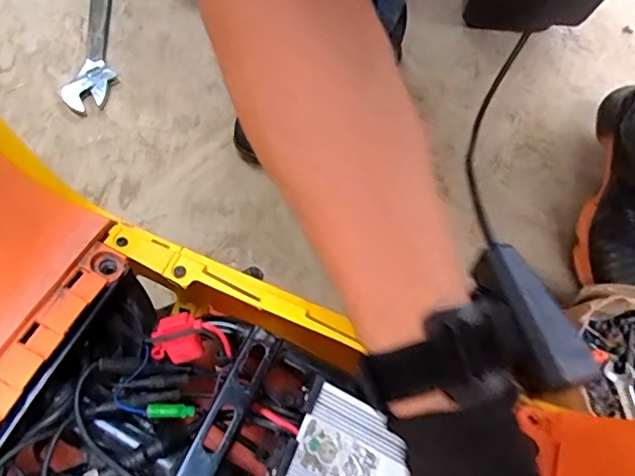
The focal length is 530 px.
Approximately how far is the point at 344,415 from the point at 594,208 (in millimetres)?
437

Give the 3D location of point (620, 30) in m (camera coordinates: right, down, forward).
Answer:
(0.439, -0.305, 0.793)

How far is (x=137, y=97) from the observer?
2.388ft

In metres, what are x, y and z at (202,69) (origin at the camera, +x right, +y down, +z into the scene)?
(-0.167, -0.244, 0.730)

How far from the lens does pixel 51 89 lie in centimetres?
72.7

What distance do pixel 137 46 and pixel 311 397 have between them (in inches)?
24.83

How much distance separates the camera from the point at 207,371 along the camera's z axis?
383 millimetres

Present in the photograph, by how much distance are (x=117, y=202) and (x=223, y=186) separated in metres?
0.139

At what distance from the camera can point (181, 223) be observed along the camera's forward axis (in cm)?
65.1

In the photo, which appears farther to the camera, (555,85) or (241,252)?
(555,85)

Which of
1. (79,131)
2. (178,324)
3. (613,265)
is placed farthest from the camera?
(79,131)

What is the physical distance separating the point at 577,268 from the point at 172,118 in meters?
0.540

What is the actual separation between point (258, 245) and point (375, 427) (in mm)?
331

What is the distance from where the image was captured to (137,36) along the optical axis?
2.520 ft

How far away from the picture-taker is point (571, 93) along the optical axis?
75.7 centimetres

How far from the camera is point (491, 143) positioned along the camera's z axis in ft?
2.339

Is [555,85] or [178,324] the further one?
[555,85]

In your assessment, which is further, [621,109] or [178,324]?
[621,109]

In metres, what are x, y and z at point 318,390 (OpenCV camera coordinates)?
(-0.001, 0.098, 0.357)

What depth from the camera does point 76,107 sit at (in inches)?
28.05

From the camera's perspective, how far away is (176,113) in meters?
0.711

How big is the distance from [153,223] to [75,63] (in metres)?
0.308

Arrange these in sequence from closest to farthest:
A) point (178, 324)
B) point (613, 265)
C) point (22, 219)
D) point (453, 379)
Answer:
point (453, 379), point (22, 219), point (178, 324), point (613, 265)
